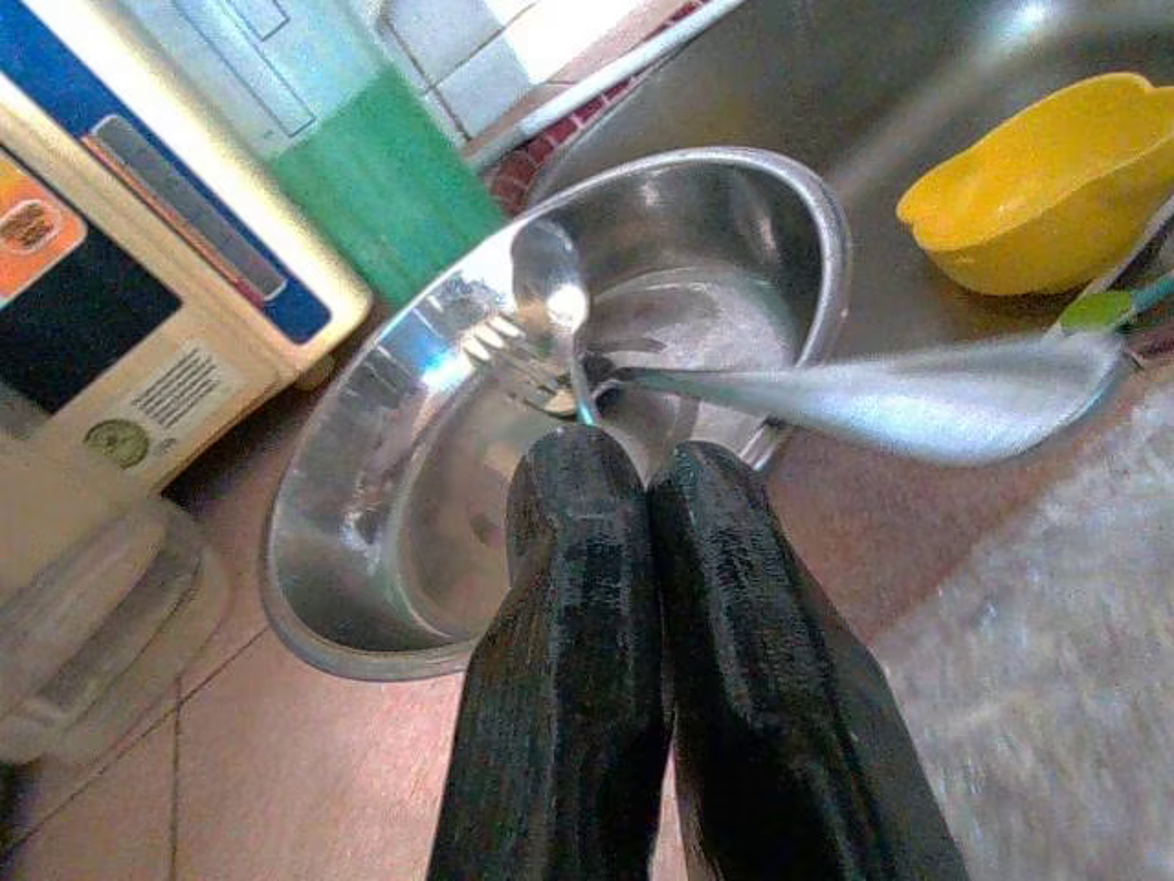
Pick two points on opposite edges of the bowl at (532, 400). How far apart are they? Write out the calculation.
True size ≈ 15.7 cm
Opposite edges: (273, 624), (803, 168)
Size in the image = √((803 − 273)² + (624 − 168)²) = 699 px
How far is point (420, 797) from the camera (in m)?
0.16
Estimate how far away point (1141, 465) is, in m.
0.11
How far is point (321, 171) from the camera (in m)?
0.26
